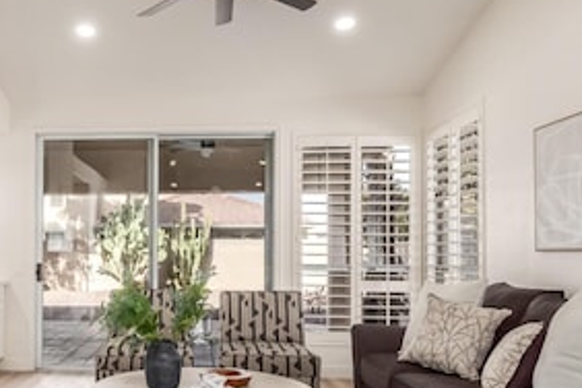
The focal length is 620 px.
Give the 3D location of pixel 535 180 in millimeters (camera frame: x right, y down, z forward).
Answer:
(1484, -61, 4414)

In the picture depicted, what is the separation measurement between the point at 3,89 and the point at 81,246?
1688mm

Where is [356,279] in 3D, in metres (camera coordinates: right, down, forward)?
(0.56, 0.81, 6.03)

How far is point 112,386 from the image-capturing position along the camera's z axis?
10.8 ft

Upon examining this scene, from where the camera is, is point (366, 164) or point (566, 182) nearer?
point (566, 182)

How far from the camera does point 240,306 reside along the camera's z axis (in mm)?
5280

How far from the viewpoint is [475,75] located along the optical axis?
5309 millimetres

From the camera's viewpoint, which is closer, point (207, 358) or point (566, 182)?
point (566, 182)

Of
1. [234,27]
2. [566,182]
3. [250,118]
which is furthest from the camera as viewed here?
[250,118]

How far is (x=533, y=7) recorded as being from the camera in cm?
457

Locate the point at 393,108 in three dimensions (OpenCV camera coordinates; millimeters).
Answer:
(895, -784, 6317)

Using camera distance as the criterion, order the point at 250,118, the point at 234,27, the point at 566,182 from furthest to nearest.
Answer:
the point at 250,118, the point at 234,27, the point at 566,182

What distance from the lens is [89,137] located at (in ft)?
19.3

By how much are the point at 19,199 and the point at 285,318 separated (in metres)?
2.81

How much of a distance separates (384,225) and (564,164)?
2.21 m

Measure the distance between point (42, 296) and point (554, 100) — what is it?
450 cm

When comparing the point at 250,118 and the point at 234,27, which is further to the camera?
the point at 250,118

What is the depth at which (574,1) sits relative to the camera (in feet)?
13.5

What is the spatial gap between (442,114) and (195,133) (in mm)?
2199

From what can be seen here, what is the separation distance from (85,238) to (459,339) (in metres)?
3.68

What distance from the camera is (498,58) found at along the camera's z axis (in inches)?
196

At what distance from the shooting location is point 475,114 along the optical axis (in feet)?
17.2

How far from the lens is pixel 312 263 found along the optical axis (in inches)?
236
